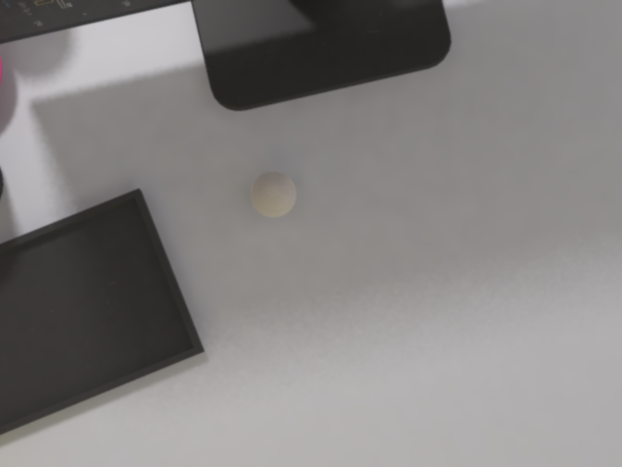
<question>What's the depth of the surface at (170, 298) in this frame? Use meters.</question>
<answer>0.787 meters</answer>
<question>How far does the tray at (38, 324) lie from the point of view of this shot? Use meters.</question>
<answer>0.782 meters</answer>
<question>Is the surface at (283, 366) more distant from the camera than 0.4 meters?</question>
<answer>yes</answer>
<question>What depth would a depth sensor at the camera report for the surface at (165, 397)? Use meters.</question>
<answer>0.782 meters</answer>
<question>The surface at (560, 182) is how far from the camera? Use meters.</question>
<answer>0.810 meters</answer>
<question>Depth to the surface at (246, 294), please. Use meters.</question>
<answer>0.793 meters</answer>
